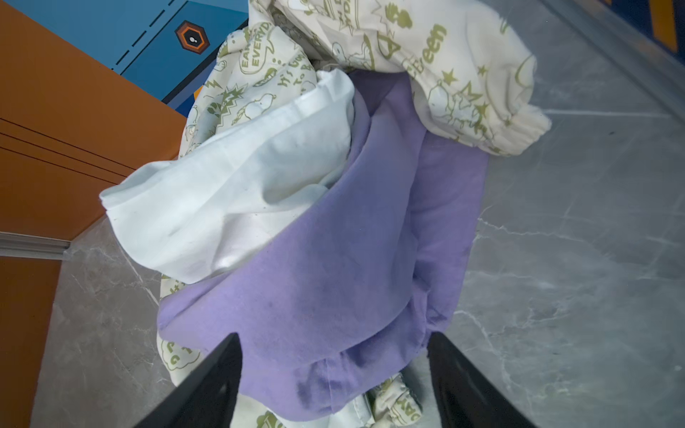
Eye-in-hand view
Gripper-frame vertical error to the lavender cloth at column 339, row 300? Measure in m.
down by 0.029
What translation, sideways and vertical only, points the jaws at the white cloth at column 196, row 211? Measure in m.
left by 0.083 and up by 0.019
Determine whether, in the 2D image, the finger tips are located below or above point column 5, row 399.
above
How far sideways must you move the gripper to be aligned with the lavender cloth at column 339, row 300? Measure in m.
right by 0.004
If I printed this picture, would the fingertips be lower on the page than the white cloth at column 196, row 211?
yes
